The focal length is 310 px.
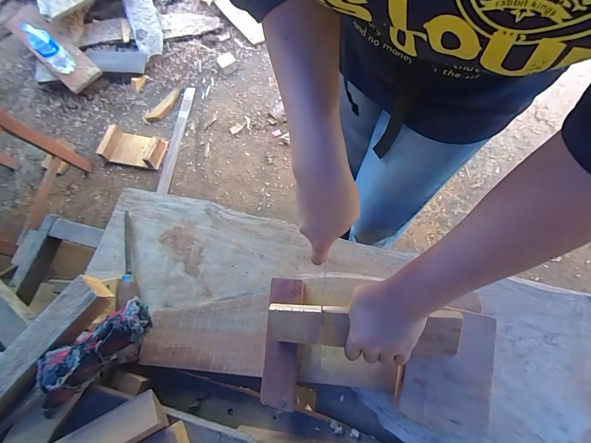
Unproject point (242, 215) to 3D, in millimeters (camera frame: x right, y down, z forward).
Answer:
(-96, -10, 574)

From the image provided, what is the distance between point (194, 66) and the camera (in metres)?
1.57

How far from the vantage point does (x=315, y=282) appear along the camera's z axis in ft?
1.68

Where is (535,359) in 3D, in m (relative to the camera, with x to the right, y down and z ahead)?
(0.356, 0.205, 0.467)

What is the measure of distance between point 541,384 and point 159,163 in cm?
143.1

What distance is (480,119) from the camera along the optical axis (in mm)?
434

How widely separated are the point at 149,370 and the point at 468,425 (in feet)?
1.52

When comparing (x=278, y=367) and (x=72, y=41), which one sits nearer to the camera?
(x=278, y=367)

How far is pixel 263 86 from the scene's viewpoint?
1501 millimetres

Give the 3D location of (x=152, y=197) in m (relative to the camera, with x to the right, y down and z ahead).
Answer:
(-0.275, -0.045, 0.604)

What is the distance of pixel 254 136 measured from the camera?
1403mm

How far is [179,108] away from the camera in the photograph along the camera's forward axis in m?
1.51

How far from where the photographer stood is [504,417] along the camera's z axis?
447mm

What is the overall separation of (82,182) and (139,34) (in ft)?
2.69

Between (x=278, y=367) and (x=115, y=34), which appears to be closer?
(x=278, y=367)

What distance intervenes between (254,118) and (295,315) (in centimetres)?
117.8

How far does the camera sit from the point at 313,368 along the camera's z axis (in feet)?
1.56

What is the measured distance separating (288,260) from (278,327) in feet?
0.41

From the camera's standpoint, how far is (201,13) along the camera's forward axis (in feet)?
5.49

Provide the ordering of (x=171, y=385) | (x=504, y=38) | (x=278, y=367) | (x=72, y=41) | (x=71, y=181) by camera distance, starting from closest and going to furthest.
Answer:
(x=504, y=38), (x=278, y=367), (x=171, y=385), (x=71, y=181), (x=72, y=41)

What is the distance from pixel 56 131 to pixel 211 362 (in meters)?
1.64

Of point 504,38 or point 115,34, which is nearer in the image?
point 504,38

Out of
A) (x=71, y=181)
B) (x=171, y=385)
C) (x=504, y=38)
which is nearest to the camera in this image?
(x=504, y=38)
